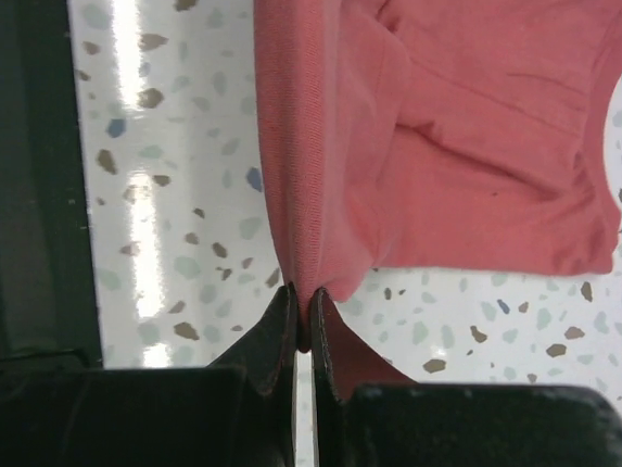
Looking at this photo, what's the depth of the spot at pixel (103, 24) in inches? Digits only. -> 12.1
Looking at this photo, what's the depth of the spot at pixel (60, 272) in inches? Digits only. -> 12.1
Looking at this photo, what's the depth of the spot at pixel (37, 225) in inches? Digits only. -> 11.9
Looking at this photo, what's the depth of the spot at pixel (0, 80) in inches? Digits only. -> 11.6
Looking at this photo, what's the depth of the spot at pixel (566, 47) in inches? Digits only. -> 14.3
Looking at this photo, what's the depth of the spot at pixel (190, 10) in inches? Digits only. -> 12.5
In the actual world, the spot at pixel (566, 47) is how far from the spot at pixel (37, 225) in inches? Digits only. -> 17.4
